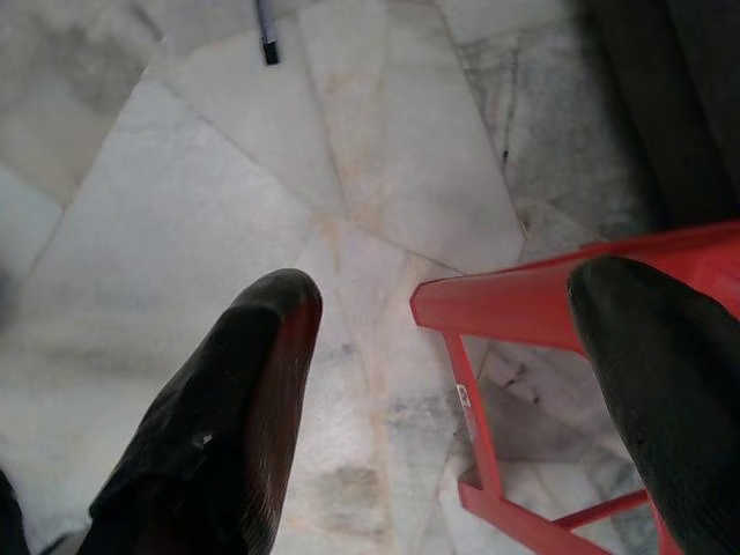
From this vantage point, how far off is the spot at (350, 268)? Answer in m. Tell me briefly. -> Around 0.686 meters.
How much more distant than the spot at (459, 285) is the spot at (385, 363)? Answer in m. Answer in a sentence. -> The spot at (385, 363) sits 0.108 meters further back.
What's the camera's distance to the spot at (485, 120)? Answer in m. Tell me briefly. -> 0.745 meters.
For the log: distance between the spot at (385, 363) and the spot at (459, 285)? Answer in m. Tell me briefly. -> approx 0.181 meters
Find the real distance, not the image one, between the spot at (350, 268) and the spot at (37, 318). Answer in m. Tell me briefly. -> roughly 0.426 meters
